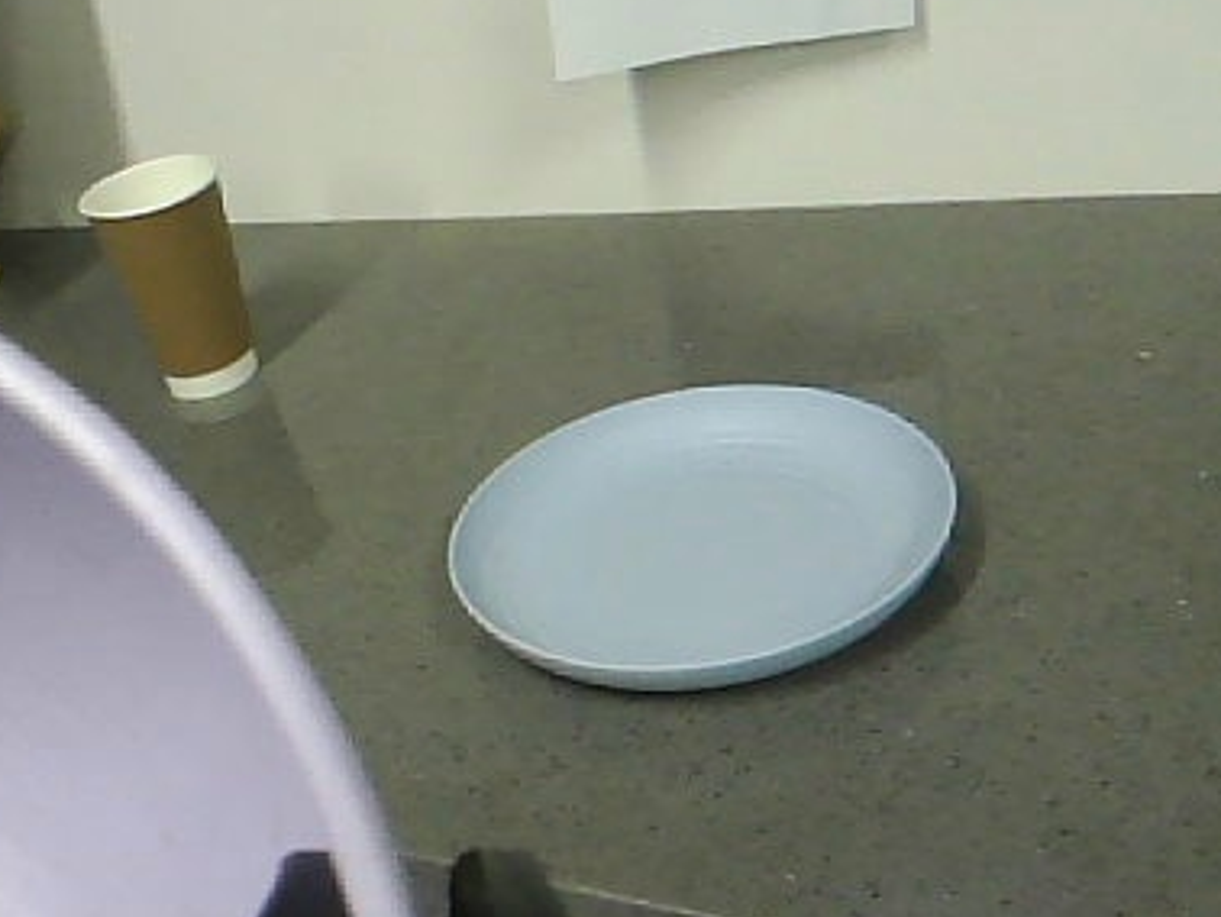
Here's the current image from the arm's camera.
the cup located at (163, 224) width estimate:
2.6 inches
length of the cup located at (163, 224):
5.9 inches
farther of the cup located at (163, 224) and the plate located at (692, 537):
the cup
